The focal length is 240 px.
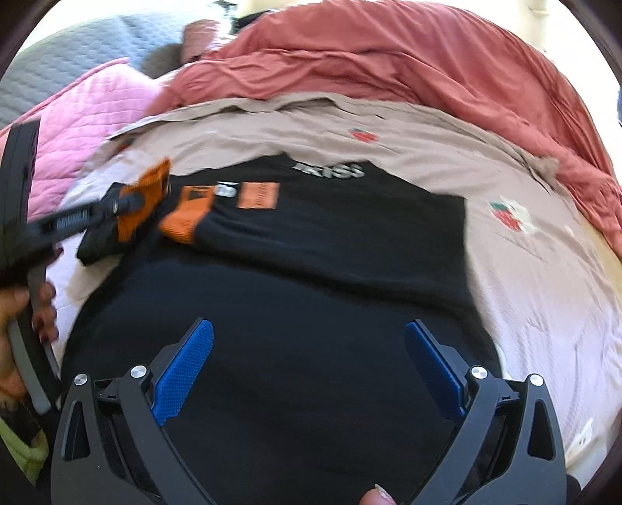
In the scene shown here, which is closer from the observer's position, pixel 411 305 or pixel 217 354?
pixel 217 354

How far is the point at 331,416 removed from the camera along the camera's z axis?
0.136 m

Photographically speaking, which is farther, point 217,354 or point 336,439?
point 217,354

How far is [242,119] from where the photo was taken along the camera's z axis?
0.459 m

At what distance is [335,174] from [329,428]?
0.290 metres

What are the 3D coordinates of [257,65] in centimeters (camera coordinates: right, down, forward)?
(-13.2, -48.4, 45.4)

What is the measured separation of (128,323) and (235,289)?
11.3 cm

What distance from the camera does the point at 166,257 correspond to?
0.223 meters

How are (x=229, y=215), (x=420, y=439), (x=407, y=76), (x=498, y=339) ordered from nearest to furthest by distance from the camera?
(x=420, y=439) → (x=498, y=339) → (x=229, y=215) → (x=407, y=76)

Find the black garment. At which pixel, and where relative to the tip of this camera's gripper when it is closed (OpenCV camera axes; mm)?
[311, 253], offset (1, -39, 100)

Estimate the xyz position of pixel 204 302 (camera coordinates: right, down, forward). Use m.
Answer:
(-0.090, 0.041, 0.190)

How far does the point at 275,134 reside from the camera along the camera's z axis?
395mm

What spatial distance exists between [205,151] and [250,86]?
0.246 metres

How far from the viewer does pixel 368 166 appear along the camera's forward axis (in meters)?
0.321

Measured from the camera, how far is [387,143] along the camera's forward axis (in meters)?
0.376

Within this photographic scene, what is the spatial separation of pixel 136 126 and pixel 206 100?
20.5 centimetres

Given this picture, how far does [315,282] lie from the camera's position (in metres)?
0.211

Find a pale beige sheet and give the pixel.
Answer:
(524, 291)

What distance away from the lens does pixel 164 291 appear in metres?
0.194
